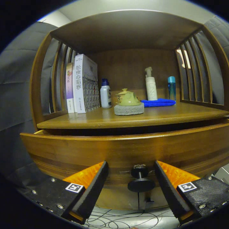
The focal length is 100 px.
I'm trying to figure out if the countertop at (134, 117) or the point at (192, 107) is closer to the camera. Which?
the countertop at (134, 117)
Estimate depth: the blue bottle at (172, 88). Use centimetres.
39.0 centimetres
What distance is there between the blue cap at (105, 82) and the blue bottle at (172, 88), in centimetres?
28.5 centimetres
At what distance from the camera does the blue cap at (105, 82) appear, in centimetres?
40.6 centimetres
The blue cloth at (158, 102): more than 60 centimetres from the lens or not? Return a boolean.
false
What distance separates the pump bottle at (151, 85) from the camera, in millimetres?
414 millimetres
